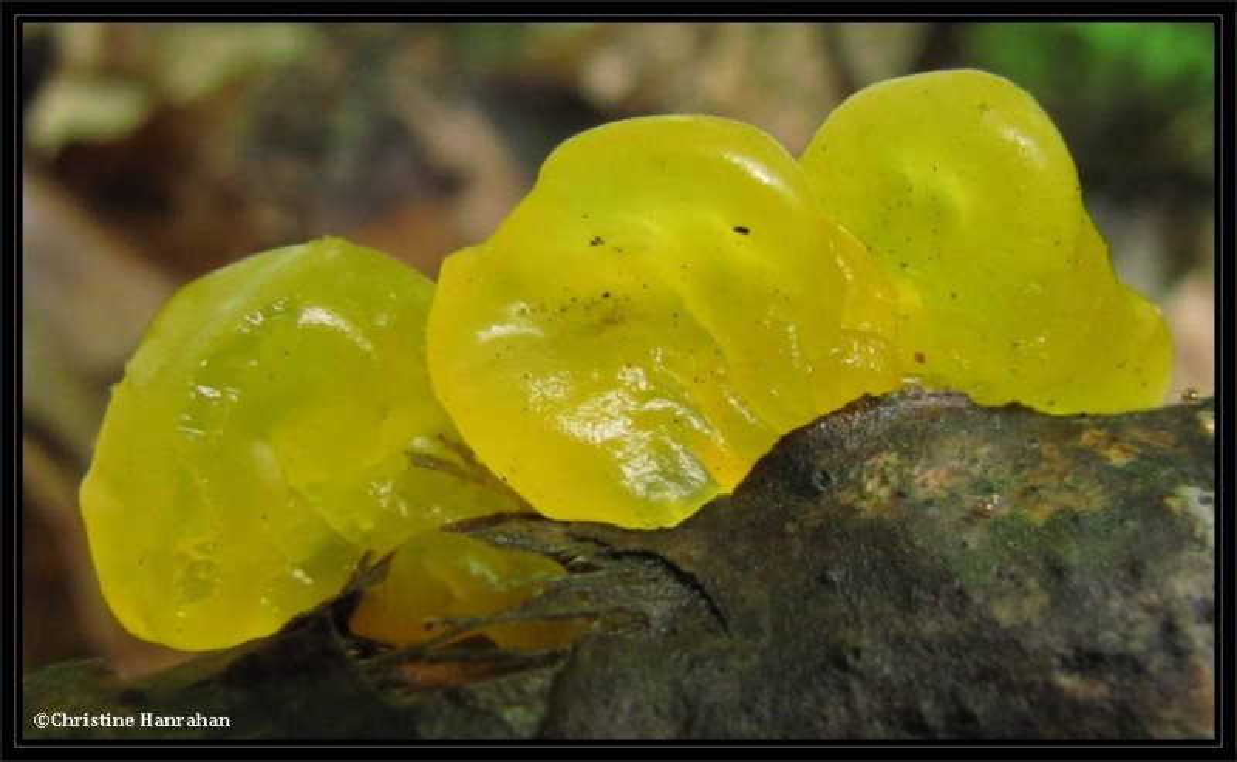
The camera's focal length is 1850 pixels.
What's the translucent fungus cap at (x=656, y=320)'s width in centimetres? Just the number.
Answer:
1.9
